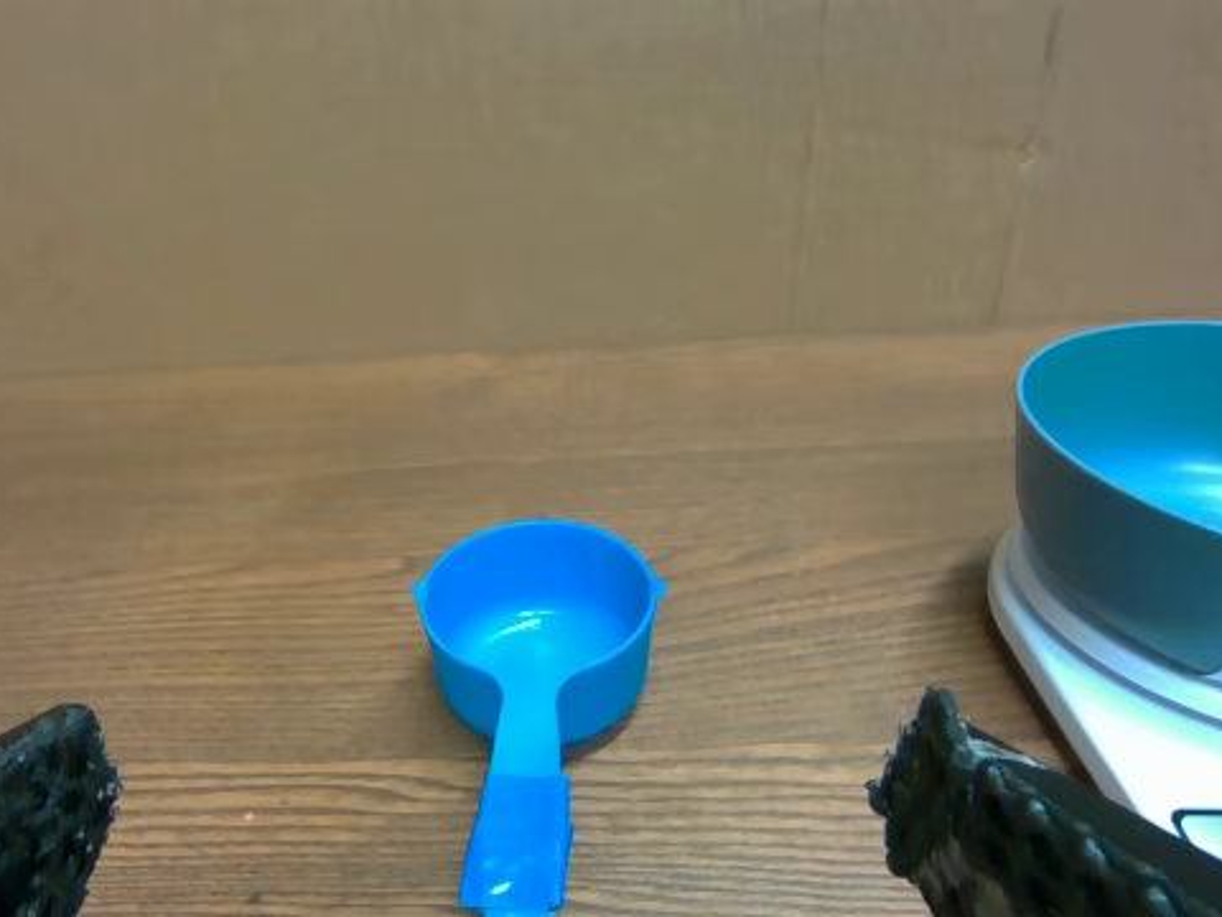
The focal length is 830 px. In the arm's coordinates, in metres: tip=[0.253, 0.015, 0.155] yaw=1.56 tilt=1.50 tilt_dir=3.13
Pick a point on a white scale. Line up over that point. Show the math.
White scale: at (1218, 778)
Going straight down, the gripper lands: below the picture
Error right in the picture ≈ 0.202 m
Error up in the picture ≈ 0.098 m
Picture right, in the arm's axes = (cos(yaw), sin(yaw)) = (cos(1.56), sin(1.56)) = (0.011, 1.000)
Picture up, in the arm's axes = (-sin(yaw), cos(yaw)) = (-1.000, 0.011)
Move = error right · picture right + error up · picture up = 0.202 · (0.011, 1.000) + 0.098 · (-1.000, 0.011) = (-0.096, 0.203) m
Target = tip + move = (0.253, 0.015) + (-0.096, 0.203) = (0.157, 0.218) m
Length of the move = √((-0.096)² + 0.203²) = 0.225 m
Lined up before moving (within 0.02 m)? 0.225 ≥ 0.02, so no
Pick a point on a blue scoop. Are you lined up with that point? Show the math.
Blue scoop: at (540, 597)
Going straight down, the gripper lands: below the picture
Error right in the picture ≈ 0.003 m
Error up in the picture ≈ 0.206 m
Picture right, in the arm's axes = (cos(yaw), sin(yaw)) = (cos(1.56), sin(1.56)) = (0.011, 1.000)
Picture up, in the arm's axes = (-sin(yaw), cos(yaw)) = (-1.000, 0.011)
Move = error right · picture right + error up · picture up = 0.003 · (0.011, 1.000) + 0.206 · (-1.000, 0.011) = (-0.206, 0.005) m
Target = tip + move = (0.253, 0.015) + (-0.206, 0.005) = (0.047, 0.020) m
Length of the move = √((-0.206)² + 0.005²) = 0.206 m
Lined up (within 0.02 m)? 0.206 ≥ 0.02, so no
